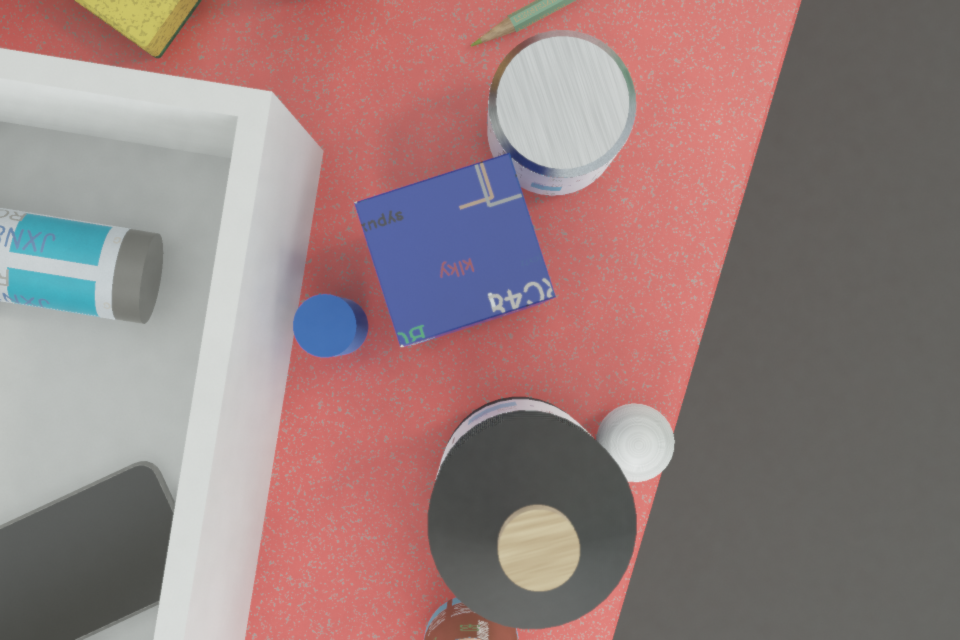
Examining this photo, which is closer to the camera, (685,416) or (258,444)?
(258,444)

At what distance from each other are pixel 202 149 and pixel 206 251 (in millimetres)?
61

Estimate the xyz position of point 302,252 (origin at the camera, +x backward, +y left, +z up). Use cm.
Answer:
(-87.1, 9.8, 3.7)

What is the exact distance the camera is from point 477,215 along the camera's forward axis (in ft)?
2.311

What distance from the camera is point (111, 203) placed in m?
0.890

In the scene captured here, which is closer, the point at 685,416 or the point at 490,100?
the point at 490,100

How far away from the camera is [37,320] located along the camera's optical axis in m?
0.889

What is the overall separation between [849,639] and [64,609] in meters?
0.886

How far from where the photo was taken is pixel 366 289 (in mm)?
892

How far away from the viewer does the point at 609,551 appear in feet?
2.083

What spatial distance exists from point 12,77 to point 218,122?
91mm

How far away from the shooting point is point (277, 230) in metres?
0.757

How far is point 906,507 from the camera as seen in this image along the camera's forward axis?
1.525m

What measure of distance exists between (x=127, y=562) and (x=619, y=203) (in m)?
0.342

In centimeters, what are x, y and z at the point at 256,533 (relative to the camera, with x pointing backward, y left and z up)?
(-86.6, 12.3, -11.7)

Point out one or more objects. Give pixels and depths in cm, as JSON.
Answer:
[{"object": "cylinder", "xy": [330, 326], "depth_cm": 80.5}, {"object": "bottle", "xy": [529, 516], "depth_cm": 58.0}]

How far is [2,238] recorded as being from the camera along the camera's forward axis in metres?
0.840

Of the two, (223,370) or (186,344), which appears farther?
(186,344)
